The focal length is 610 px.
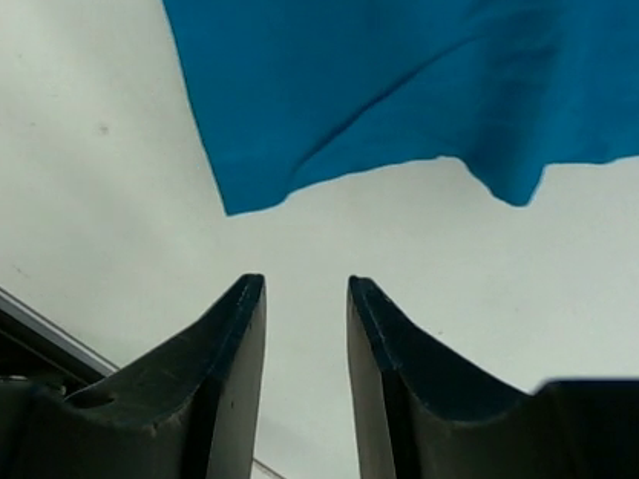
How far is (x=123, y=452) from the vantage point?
1.84 inches

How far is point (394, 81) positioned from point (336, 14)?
33 mm

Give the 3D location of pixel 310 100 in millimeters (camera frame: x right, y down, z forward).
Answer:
(-3, -47, 199)

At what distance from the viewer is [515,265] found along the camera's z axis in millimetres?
283

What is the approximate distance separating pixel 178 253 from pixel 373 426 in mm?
179

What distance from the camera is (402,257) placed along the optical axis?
0.887ft

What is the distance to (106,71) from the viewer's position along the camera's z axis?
183 millimetres

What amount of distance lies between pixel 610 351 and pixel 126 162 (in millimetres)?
293

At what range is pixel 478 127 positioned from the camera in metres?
0.212

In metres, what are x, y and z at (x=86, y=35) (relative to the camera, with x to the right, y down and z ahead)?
(-0.069, -0.061, 0.174)

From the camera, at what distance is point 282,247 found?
25.6 centimetres

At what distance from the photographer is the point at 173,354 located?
0.091 meters

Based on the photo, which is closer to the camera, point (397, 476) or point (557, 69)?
point (397, 476)

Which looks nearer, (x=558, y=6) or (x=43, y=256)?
(x=558, y=6)

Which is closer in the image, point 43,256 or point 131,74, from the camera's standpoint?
point 131,74

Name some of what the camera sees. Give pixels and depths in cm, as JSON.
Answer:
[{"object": "sleeve", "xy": [463, 2], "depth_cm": 17.7}]

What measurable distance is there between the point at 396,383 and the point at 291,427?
0.330 metres

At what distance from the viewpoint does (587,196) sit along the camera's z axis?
0.253m
